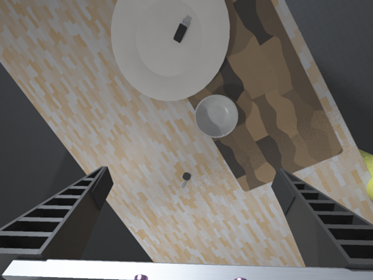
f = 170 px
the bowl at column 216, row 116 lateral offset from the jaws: Right by 5.8 centimetres
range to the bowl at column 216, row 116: 39.9 centimetres
